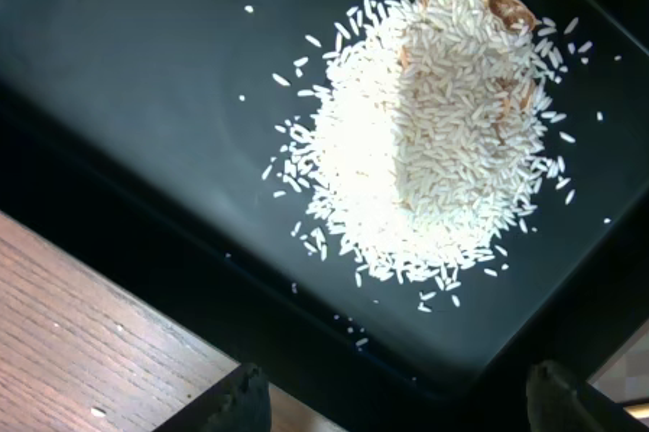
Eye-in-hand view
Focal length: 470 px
The black tray at (107,55), left of the hand or right of it? Use a full sentence.
To line up with the black tray at (107,55), the gripper must shift left.
Distance the end effector must still advance to draw even with the black tray at (107,55) in cm? Use a full sentence.
The forward distance from the fingertips along the gripper's pointing direction to the black tray at (107,55) is 11.5cm.
How big a vertical shift, in the tool frame, aims the gripper at the black tray at (107,55) in cm? Use a full sentence.
Looking through the wrist camera, the vertical separation between the gripper's forward line and the black tray at (107,55) is 5.1cm up.
